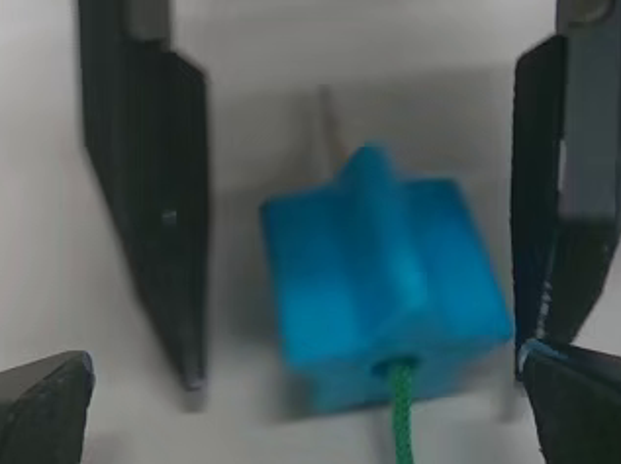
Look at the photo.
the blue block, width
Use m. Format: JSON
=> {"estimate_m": 0.031}
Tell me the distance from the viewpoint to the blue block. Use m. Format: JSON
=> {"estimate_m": 0.104}
